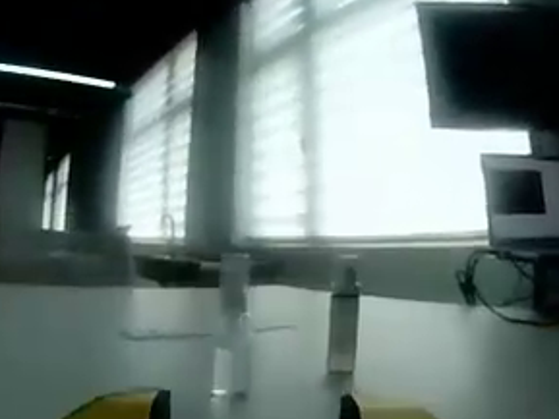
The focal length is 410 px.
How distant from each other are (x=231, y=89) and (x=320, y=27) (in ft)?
2.821

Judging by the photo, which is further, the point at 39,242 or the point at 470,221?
the point at 470,221

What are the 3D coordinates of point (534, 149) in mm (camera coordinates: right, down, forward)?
(777, -182, 1062)

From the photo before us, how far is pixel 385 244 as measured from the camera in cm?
168.7

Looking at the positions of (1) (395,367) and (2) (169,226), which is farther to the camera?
(2) (169,226)

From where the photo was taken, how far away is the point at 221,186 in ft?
8.835

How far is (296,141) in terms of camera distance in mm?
2168

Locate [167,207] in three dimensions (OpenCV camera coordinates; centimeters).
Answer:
(-91.7, -1.9, 328.5)

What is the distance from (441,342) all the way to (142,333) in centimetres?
43.6

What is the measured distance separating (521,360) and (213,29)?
3169 mm

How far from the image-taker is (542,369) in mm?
351

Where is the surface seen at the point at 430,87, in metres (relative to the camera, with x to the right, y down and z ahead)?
(0.392, -0.311, 0.977)

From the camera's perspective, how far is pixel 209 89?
294.0 cm

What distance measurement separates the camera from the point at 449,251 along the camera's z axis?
1.441 meters

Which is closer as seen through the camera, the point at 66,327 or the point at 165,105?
the point at 66,327

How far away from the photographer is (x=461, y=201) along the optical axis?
56.07 inches

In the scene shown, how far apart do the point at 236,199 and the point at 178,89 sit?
4.736 ft

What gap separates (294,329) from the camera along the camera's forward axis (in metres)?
0.671

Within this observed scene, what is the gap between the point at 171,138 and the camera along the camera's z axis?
11.209ft

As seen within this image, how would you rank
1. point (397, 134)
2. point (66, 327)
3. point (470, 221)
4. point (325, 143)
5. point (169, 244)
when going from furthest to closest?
point (169, 244)
point (325, 143)
point (397, 134)
point (470, 221)
point (66, 327)

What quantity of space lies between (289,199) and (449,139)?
3.131 ft

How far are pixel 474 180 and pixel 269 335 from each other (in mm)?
1108

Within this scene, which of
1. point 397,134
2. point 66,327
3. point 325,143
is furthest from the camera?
point 325,143
